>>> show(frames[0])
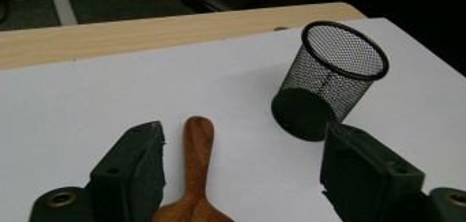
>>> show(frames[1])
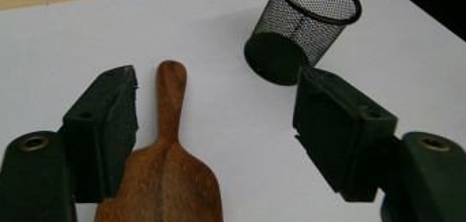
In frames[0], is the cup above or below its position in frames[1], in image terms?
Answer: below
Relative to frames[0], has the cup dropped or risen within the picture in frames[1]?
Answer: risen
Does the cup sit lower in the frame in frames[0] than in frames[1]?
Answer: yes
